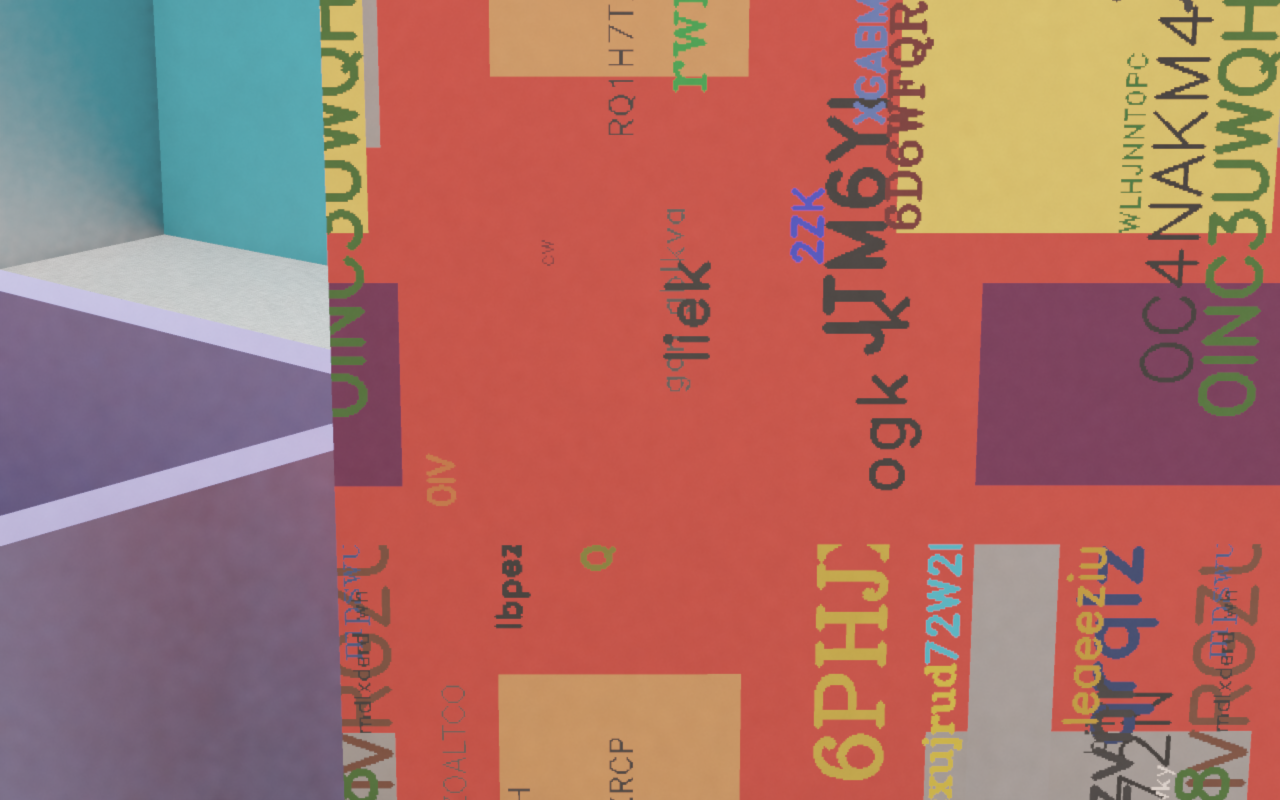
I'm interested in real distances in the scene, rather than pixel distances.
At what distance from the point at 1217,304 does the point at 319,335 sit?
3.706 m

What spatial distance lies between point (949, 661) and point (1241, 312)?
69mm

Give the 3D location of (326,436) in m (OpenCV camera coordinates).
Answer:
(-0.058, 0.007, 0.483)

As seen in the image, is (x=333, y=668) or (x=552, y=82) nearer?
(x=552, y=82)

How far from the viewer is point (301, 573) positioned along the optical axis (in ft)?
1.554

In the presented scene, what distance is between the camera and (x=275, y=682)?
474 mm

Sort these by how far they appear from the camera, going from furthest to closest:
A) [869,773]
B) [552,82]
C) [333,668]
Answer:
1. [333,668]
2. [869,773]
3. [552,82]

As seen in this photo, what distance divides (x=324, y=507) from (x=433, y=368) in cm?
9.1

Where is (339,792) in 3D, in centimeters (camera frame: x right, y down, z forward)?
(-5.6, 7.4, 49.1)

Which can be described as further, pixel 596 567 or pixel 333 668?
pixel 333 668

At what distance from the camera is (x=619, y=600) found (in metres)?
0.401

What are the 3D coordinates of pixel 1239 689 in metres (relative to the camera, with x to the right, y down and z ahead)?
(0.093, 0.045, 0.406)

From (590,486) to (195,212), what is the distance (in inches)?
173.25

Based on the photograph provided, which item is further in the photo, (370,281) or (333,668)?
(333,668)

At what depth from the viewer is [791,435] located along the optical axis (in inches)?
15.53

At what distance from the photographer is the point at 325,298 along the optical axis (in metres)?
4.289

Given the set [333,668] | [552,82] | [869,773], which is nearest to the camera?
[552,82]

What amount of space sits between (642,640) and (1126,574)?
0.245 ft

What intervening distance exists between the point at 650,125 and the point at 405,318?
0.046 m

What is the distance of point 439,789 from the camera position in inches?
16.12

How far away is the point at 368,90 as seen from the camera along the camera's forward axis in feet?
1.247

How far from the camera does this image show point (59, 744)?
1.438ft

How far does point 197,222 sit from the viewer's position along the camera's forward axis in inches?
185.56
